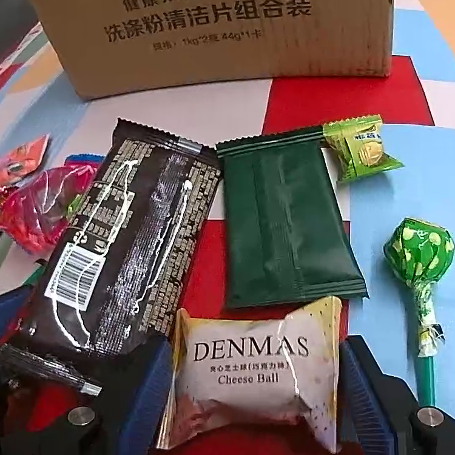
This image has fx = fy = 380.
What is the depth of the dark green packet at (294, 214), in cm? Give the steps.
Real size ≈ 4.7 cm
Opposite edges: (226, 221), (339, 211)
Size in the image = √((339 − 226)² + (221 − 211)²) = 113 px
Depth = focal length × real size / size in the image = 380 × 4.7 / 113 = 15.8 cm
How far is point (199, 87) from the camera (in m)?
0.237
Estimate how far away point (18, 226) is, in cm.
15.8
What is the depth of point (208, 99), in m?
0.227
